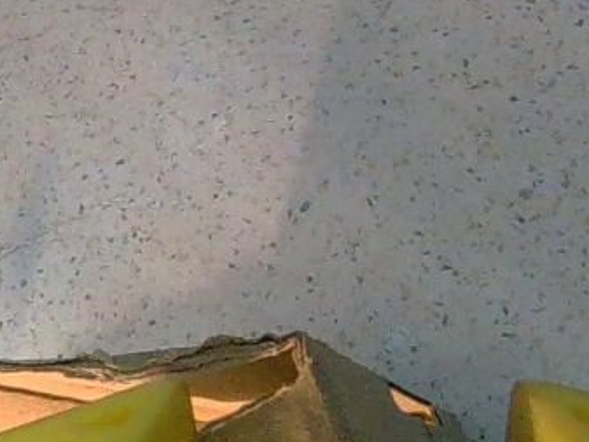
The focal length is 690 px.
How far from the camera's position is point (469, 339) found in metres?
0.24

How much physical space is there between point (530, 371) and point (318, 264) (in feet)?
0.28

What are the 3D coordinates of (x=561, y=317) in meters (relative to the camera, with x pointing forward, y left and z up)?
(0.228, -0.090, -0.032)

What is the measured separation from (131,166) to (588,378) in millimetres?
206

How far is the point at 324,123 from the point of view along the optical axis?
284mm

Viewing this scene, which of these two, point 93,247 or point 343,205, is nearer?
point 343,205

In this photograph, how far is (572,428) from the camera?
0.243ft

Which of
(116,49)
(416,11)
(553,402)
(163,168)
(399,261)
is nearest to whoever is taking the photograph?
(553,402)

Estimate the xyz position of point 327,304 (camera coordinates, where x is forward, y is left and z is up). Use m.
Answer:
(0.260, -0.013, -0.031)

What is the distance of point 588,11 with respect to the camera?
255mm

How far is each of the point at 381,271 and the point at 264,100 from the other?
0.310ft

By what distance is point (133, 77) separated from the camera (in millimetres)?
329

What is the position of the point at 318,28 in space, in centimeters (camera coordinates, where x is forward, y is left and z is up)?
(29.9, -1.1, 8.6)

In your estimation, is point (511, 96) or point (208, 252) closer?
point (511, 96)

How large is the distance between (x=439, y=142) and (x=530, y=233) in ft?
0.16

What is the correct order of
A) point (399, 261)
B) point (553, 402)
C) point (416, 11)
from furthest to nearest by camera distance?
point (416, 11) → point (399, 261) → point (553, 402)

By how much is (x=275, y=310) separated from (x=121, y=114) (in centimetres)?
12.6

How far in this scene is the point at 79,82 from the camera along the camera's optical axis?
34.0 centimetres

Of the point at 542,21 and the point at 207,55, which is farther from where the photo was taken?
the point at 207,55

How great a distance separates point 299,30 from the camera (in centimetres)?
30.3

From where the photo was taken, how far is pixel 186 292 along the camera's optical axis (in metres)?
0.28

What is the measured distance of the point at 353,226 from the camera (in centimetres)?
26.5

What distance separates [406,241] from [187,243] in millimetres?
92
